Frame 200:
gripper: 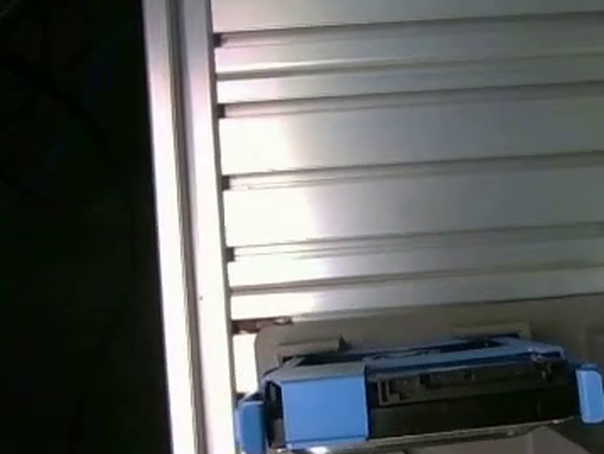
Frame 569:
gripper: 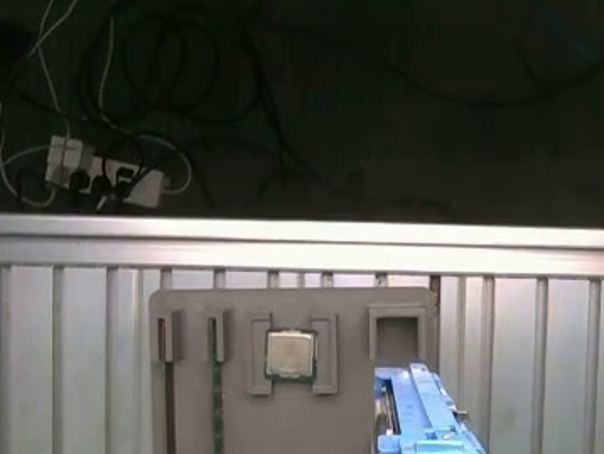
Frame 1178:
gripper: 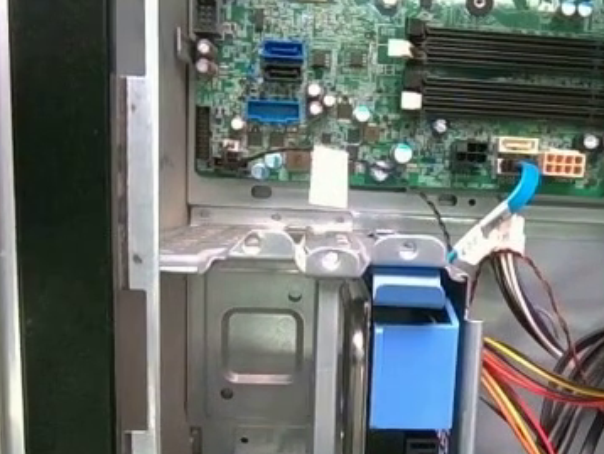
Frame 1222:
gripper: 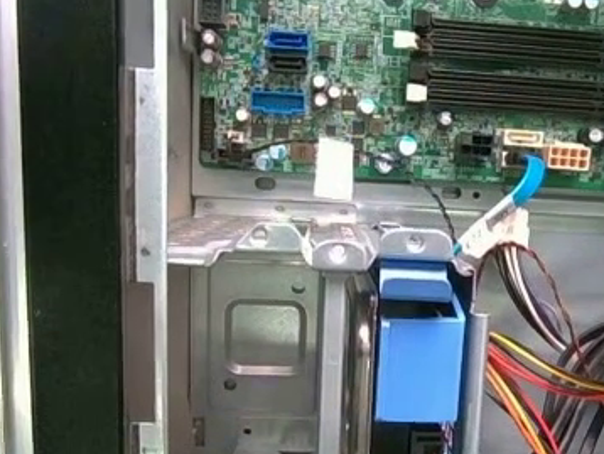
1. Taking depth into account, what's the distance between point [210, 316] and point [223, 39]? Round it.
12 cm.
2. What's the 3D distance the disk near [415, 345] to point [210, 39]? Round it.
18 cm.
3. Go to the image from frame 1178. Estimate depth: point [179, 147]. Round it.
28 cm.
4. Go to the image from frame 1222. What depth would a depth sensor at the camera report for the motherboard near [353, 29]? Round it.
29 cm.
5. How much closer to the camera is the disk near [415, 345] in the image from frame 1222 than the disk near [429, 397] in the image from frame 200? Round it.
4 cm.
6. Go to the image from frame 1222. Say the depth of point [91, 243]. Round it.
14 cm.
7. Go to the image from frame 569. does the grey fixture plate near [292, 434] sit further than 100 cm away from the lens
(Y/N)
N.
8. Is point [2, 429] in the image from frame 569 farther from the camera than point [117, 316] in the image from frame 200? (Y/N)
N.
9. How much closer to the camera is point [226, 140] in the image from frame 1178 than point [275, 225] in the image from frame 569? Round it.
21 cm.
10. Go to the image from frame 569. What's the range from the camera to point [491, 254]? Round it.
48 cm.
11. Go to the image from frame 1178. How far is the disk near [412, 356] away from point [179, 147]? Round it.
16 cm.
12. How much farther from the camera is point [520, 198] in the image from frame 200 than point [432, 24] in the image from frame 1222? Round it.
7 cm.
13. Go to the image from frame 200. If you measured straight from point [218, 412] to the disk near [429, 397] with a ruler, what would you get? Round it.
19 cm.
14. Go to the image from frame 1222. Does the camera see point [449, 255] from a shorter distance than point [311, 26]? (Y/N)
Y.
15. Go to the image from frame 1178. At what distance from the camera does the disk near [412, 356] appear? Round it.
16 cm.
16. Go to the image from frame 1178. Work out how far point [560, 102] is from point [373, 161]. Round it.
9 cm.
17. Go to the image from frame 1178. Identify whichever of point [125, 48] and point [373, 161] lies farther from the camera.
Point [373, 161].
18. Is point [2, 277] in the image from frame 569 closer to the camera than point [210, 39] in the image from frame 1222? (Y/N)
N.
